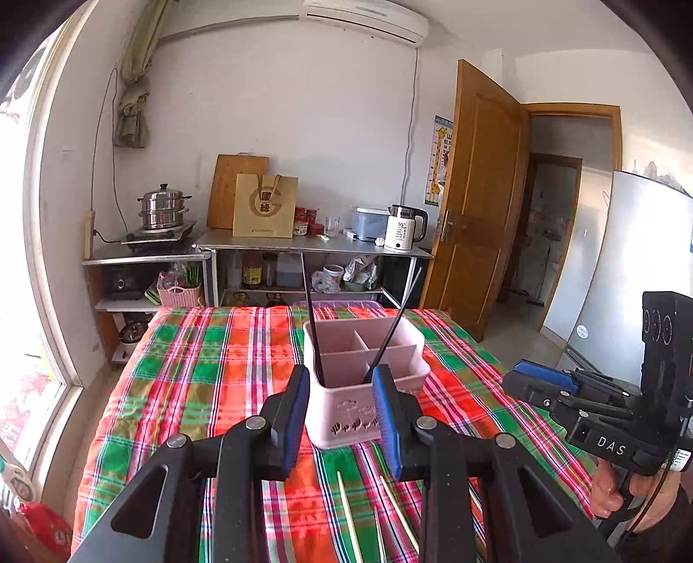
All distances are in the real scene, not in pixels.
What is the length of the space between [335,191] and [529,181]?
271.8 centimetres

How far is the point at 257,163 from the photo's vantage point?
131.5 cm

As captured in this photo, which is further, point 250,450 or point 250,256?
point 250,256

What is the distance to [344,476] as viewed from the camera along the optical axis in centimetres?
27.4

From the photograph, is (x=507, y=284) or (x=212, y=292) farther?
(x=507, y=284)

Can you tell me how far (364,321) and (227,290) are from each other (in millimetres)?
1295

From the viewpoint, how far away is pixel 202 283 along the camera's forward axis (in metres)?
1.13

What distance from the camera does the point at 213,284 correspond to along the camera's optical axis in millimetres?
1142

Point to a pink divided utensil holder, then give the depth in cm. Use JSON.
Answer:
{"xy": [360, 416], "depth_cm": 30.7}

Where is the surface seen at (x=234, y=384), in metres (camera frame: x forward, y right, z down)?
(0.389, -0.174, 0.130)

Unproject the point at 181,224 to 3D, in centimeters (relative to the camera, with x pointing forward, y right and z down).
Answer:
(113.4, -82.7, -40.4)

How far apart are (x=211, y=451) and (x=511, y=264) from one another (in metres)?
3.65

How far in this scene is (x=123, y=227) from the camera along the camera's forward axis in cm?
118.0

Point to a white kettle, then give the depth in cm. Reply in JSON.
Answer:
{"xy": [403, 234], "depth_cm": 129.3}

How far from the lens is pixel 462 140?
1.15 m

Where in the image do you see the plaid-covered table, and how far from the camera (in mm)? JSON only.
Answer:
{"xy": [208, 368], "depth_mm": 405}

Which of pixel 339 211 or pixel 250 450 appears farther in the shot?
pixel 339 211

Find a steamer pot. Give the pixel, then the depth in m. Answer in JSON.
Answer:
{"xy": [163, 212], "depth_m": 1.025}

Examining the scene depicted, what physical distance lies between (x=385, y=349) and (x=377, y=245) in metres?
1.18

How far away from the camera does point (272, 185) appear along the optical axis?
1.18 m

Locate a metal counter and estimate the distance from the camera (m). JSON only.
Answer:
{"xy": [312, 247], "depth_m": 1.224}

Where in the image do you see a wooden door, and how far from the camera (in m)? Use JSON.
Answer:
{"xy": [481, 208], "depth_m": 1.408}

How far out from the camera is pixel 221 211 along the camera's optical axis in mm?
1345
